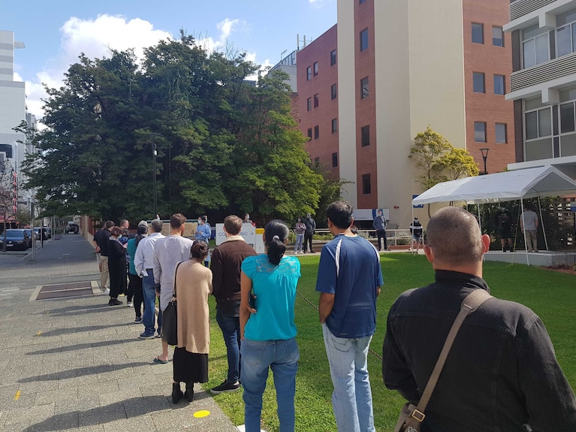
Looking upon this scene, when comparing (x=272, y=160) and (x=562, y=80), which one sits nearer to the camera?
(x=562, y=80)

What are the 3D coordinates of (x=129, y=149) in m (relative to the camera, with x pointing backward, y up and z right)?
(-27.37, 4.00, -9.47)

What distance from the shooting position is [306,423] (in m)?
4.21

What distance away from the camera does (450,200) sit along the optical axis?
1828 centimetres

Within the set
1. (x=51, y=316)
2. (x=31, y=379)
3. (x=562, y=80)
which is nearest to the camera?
(x=31, y=379)

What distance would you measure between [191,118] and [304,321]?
22.2 meters

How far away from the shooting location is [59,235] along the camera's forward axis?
7032cm

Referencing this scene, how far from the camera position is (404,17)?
1275 inches

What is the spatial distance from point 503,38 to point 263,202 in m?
22.8

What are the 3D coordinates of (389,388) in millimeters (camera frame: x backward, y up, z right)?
(-2031, -767, 452)

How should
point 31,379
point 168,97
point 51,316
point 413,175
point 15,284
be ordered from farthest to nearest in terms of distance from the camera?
1. point 413,175
2. point 168,97
3. point 15,284
4. point 51,316
5. point 31,379

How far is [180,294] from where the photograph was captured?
4.92 meters

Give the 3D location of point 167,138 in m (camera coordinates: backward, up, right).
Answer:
(-26.57, 4.49, -7.02)

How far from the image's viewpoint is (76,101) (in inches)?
1062

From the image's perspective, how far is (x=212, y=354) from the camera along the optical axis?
6581 millimetres

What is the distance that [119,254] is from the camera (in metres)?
10.2

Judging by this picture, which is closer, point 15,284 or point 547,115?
point 15,284

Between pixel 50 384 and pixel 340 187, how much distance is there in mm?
31151

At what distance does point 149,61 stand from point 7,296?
19.6 m

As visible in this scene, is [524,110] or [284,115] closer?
[524,110]

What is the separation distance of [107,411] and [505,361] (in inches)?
170

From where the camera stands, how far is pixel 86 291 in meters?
13.0

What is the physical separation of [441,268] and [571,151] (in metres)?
20.9
